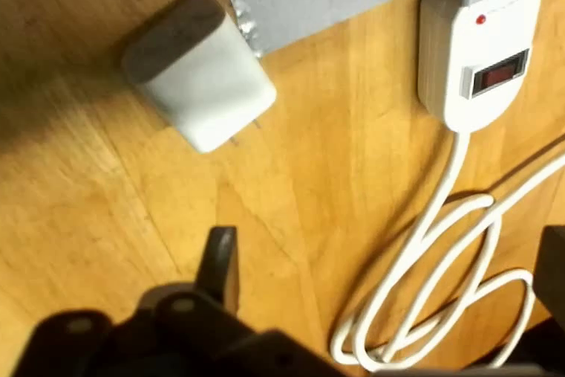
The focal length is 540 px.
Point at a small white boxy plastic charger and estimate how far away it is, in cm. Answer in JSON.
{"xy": [191, 65], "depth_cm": 19.0}
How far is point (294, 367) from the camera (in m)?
0.087
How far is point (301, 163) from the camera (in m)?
0.290
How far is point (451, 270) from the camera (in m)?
0.462
